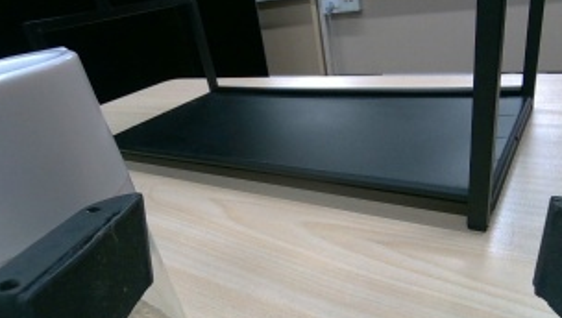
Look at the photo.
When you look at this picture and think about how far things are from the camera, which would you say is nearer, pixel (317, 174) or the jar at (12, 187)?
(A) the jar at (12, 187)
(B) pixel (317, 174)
A

